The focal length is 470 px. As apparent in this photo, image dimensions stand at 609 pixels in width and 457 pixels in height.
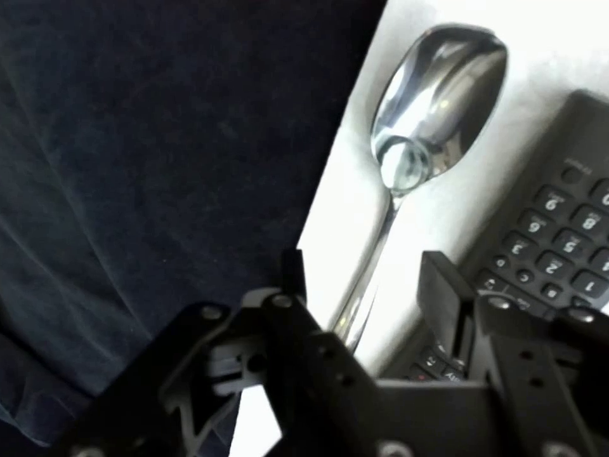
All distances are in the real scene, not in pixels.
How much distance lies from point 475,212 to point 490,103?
4.8cm

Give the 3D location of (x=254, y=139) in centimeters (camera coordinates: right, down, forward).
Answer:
(-2.1, -3.8, 19.7)

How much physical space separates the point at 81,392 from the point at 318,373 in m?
0.260

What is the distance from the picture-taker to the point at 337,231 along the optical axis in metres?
0.207

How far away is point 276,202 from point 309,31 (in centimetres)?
7.1

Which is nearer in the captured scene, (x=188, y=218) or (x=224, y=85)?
(x=224, y=85)

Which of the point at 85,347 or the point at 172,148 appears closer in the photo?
the point at 172,148

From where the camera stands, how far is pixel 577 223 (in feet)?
0.568

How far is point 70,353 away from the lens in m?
0.287

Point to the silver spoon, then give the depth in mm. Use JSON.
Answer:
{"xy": [446, 88], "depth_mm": 162}

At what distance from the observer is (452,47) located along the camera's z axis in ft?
0.523

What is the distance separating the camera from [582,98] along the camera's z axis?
0.164 metres

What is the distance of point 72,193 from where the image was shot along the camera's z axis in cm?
20.2

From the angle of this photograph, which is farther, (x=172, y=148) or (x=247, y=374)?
(x=172, y=148)

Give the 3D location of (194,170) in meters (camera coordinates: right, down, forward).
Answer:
(-0.049, -0.026, 0.204)

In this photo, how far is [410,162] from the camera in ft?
0.589

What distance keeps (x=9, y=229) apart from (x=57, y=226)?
0.043 meters

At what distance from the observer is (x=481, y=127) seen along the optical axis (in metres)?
0.173
